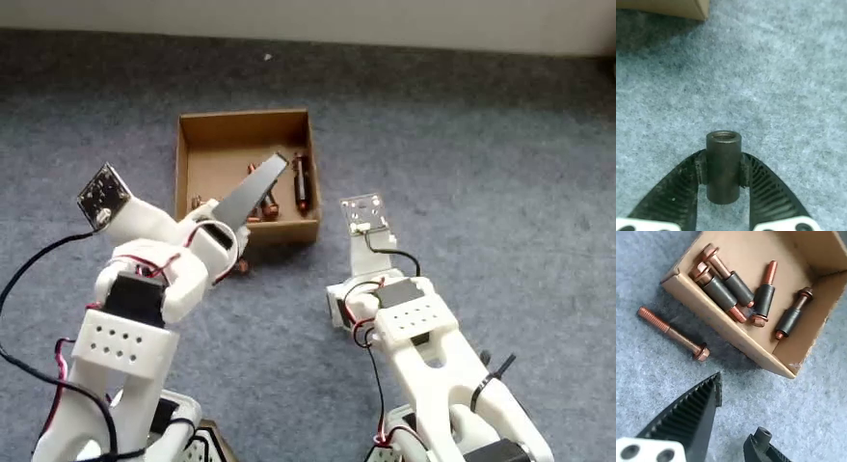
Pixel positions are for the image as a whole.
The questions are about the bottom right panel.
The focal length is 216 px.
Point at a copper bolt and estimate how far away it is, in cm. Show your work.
Location: (671, 332)
Edges: (642, 306), (707, 356)
Apparent span = √((707 − 642)² + (356 − 306)²) = 82 px
Physical span ≈ 7.3 cm
Depth = focal length × physical span / apparent span = 216 × 7.3 / 82 = 19.2 cm
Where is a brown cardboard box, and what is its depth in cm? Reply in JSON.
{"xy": [746, 344], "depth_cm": 19.8}
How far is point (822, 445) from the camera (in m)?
0.329
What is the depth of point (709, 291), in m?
0.203
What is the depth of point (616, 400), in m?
0.188
